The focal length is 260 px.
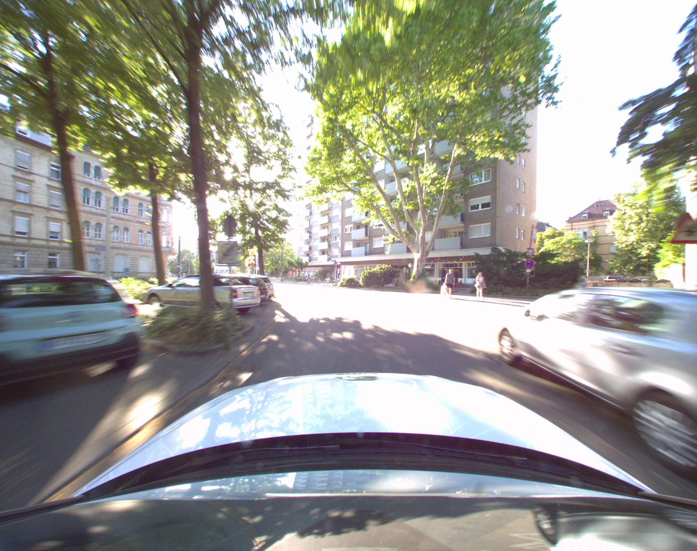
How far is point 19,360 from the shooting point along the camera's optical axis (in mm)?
2855

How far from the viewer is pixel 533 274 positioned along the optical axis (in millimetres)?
19411

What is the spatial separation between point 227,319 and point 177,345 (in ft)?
3.76

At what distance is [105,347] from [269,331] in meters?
3.76

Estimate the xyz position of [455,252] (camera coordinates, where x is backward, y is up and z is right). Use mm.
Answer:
(-27134, 2169, 10619)

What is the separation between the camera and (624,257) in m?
50.5

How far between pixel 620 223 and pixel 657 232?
5.52 meters

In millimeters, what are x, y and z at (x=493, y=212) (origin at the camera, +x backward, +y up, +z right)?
(-26042, 6081, 13955)

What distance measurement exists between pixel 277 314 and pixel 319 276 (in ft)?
126

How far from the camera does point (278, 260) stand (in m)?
77.6

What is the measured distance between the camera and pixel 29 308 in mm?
2982

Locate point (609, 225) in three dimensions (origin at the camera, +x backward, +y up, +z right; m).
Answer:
(-58.19, 10.73, 57.22)

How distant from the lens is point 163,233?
146ft

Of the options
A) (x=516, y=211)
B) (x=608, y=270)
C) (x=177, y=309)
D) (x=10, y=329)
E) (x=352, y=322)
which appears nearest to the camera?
(x=10, y=329)

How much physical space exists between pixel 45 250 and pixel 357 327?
42259 mm

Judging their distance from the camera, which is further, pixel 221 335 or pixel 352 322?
pixel 352 322

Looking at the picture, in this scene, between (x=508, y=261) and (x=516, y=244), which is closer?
(x=508, y=261)

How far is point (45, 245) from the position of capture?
1180 inches

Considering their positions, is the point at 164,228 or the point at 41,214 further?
the point at 164,228

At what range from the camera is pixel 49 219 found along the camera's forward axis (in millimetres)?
30273

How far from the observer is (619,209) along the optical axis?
58.7m

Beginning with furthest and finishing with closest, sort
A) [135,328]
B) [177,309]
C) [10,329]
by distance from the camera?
[177,309] > [135,328] > [10,329]

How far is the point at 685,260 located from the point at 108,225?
67.1m
